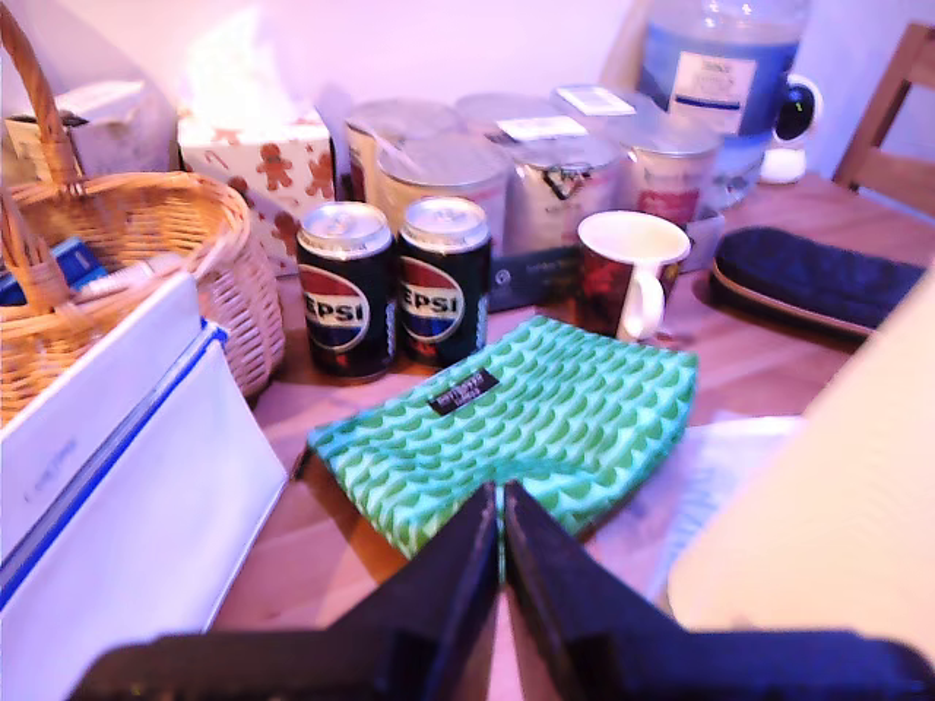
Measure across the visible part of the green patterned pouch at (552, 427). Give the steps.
Real size ≈ 22.4 cm
Opposite edges: (370, 521), (695, 355)
Apparent size = √((695 - 370)² + (521 - 355)²) = 365 px
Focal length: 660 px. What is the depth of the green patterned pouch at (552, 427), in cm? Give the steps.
Depth = focal length × real size / apparent size = 660 × 22.4 / 365 = 40.5 cm
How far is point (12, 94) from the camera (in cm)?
45.7
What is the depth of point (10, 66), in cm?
46.6
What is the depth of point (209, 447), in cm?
32.8
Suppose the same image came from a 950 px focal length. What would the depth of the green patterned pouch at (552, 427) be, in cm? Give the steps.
Depth = focal length × real size / apparent size = 950 × 22.4 / 365 = 58.3 cm
